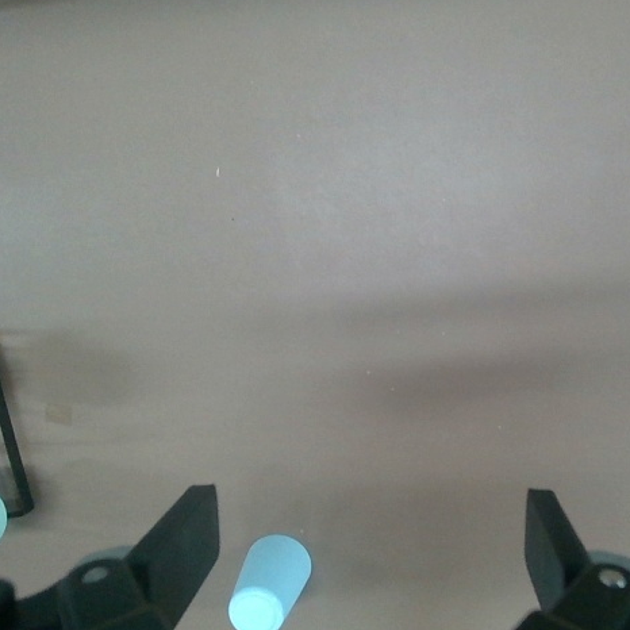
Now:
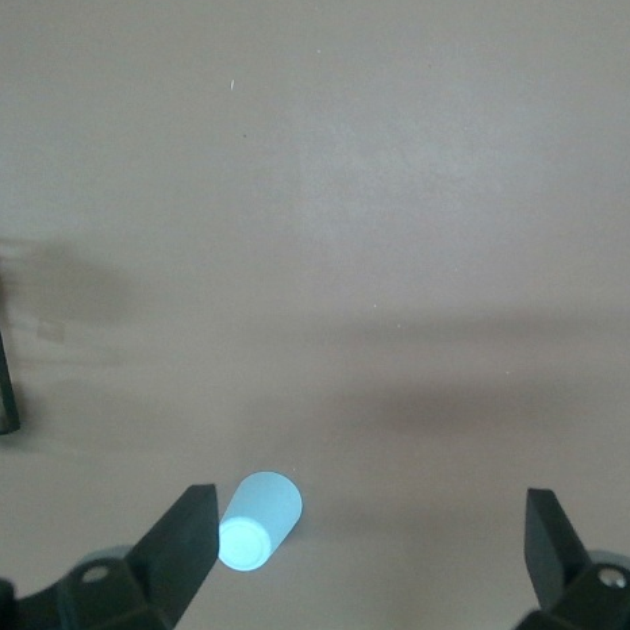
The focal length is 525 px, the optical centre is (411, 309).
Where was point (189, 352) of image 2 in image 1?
[193, 426]
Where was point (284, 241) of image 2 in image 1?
[277, 316]
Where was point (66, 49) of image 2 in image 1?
[57, 148]
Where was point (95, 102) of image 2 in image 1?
[87, 195]
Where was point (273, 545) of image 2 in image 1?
[285, 610]
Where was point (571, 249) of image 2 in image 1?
[552, 306]
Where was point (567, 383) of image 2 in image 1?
[557, 433]
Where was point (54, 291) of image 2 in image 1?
[59, 376]
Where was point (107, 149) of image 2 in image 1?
[101, 239]
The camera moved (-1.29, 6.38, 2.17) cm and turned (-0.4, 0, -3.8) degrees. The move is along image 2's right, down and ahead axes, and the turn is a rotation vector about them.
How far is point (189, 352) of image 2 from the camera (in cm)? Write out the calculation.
Same point in image 1: (193, 426)
Lens distortion: small
Corrected for the turn = (193, 426) rotated by (0.4, 0, 3.8) degrees = (186, 407)
Parallax in y = 407 - 352 = 55 px
Pixels from centre = 407 - 309 = 98 px
Depth = (focal length * move down - pixels from centre * move ahead) / parallax = (525 * 6.38 - 98 * 2.17) / 55 = (3349.5 - 212.66) / 55 = 3136.84 / 55 = 57.0 cm
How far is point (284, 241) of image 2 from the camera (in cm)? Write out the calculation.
Same point in image 1: (277, 316)
Lens distortion: small
Corrected for the turn = (277, 316) rotated by (0.4, 0, 3.8) degrees = (277, 303)
Parallax in y = 303 - 241 = 62 px
Pixels from centre = 303 - 309 = -6 px
Depth = (focal length * move down - pixels from centre * move ahead) / parallax = (525 * 6.38 - (-6) * 2.17) / 62 = (3349.5 - (-13.02)) / 62 = 3362.52 / 62 = 54.2 cm
